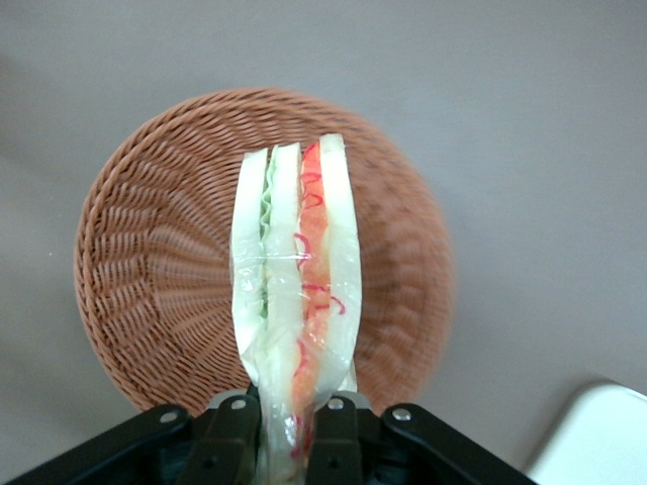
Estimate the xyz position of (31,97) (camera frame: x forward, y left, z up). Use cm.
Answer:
(34.3, 25.9, 13.2)

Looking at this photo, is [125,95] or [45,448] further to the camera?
[45,448]

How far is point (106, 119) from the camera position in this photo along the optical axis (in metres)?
0.341

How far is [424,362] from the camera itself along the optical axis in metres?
0.292

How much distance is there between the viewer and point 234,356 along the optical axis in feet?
1.148

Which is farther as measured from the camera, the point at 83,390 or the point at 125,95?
the point at 83,390

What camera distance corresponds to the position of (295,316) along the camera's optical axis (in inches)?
5.19

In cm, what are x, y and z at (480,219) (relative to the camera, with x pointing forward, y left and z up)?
(32.9, -13.0, 2.4)

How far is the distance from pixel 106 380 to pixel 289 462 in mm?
347

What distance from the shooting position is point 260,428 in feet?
0.388

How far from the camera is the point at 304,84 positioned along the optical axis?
0.323 metres

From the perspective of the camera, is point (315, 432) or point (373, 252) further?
point (373, 252)

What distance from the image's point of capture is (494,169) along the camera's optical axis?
12.65 inches

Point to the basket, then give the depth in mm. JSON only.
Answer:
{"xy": [152, 294], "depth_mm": 351}

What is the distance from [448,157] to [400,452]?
26.7 cm

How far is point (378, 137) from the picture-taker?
269mm

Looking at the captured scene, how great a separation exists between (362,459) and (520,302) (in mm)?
282

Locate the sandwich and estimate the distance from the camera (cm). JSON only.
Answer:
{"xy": [298, 294], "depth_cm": 13.5}

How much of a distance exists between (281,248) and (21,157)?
0.345 meters
